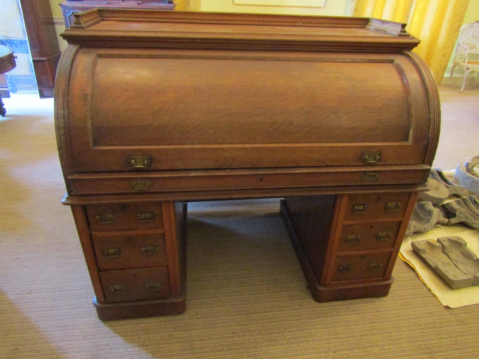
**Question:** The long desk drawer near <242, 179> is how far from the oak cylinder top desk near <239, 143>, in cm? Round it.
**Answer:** Somewhere around 14 centimetres.

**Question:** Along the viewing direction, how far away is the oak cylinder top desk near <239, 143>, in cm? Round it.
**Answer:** Roughly 168 centimetres from the viewpoint.

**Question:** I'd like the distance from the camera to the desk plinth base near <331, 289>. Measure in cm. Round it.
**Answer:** Approximately 207 centimetres.

